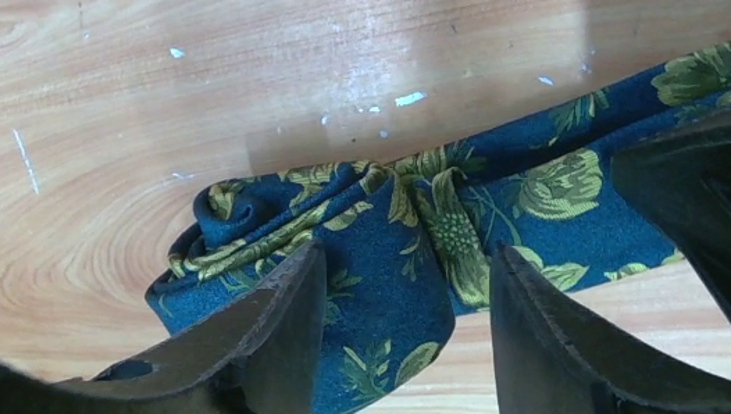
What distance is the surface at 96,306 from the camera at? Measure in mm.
232 mm

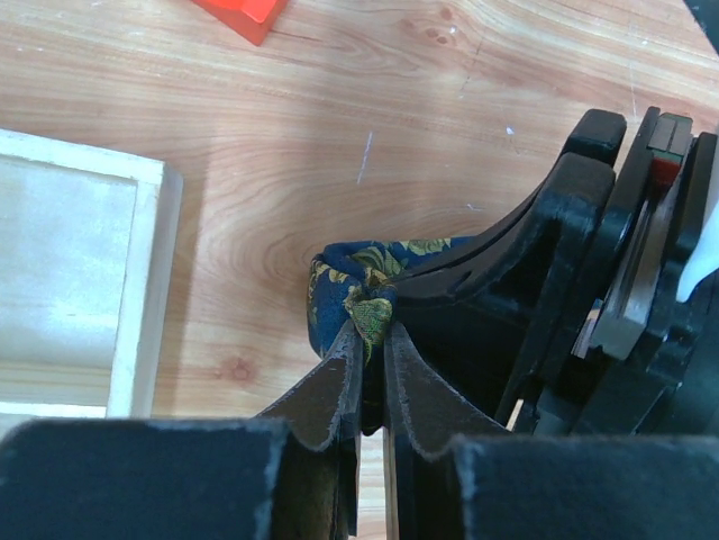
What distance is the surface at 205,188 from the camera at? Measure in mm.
195 mm

